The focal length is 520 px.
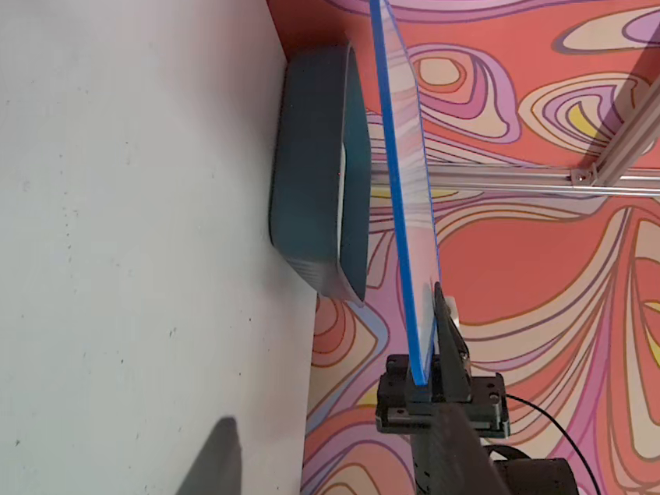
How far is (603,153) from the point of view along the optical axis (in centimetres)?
78.1

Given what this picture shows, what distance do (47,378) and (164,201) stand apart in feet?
0.37

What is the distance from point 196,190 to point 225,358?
0.14 metres

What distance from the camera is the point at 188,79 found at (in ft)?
1.05

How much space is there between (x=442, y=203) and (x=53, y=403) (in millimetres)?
739

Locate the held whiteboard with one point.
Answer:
(405,178)

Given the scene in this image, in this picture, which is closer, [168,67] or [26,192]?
[26,192]

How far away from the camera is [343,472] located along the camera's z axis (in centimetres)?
80.2

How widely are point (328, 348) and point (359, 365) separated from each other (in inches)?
2.10

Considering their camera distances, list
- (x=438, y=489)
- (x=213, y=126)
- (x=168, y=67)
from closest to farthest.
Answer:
(x=438, y=489) → (x=168, y=67) → (x=213, y=126)

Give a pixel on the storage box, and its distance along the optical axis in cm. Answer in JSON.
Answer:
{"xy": [308, 178], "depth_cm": 51.0}

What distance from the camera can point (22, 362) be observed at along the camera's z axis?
20.3cm

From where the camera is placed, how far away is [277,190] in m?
0.52

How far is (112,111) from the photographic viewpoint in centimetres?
24.3

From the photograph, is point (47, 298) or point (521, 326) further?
point (521, 326)

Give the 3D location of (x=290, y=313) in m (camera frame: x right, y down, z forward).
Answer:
(-0.048, 0.069, 0.649)

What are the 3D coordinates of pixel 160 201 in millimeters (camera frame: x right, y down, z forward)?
(-98, -26, 300)

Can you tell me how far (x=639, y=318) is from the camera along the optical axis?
2.621 ft

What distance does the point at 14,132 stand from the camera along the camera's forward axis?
184mm
